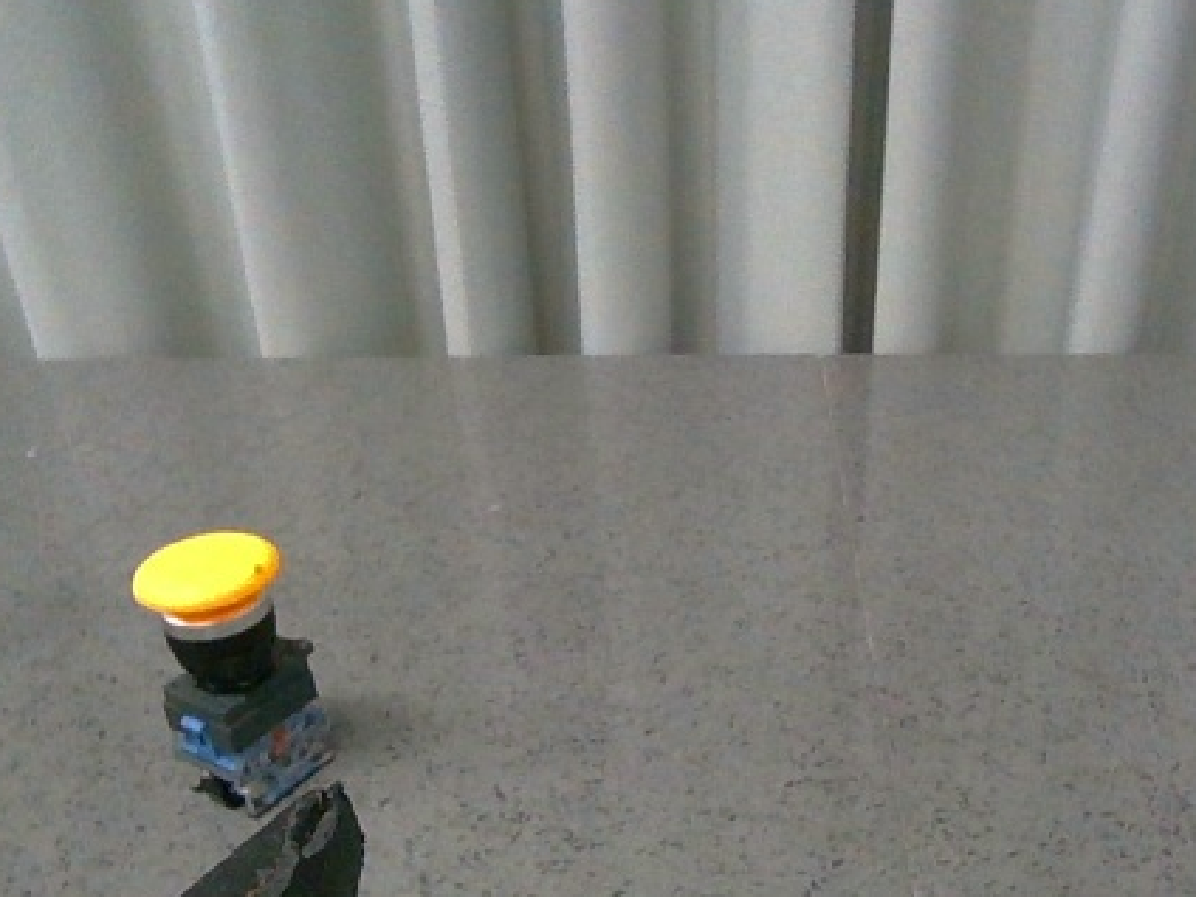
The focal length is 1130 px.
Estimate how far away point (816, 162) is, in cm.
63.0
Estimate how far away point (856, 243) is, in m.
0.668
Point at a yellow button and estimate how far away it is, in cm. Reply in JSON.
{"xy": [212, 576], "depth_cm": 29.8}
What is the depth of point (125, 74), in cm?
63.4
